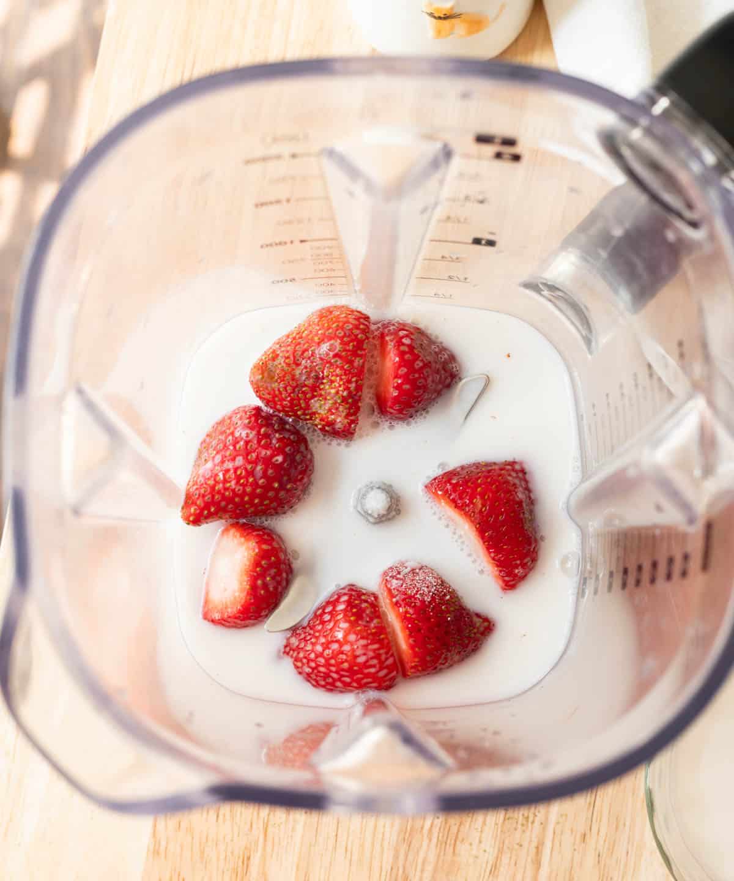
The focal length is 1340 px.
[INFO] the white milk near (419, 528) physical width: 10.9 centimeters
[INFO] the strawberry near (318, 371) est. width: 3.1 centimeters
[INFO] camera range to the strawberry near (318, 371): 33.8 centimeters
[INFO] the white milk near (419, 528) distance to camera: 34.9 centimeters
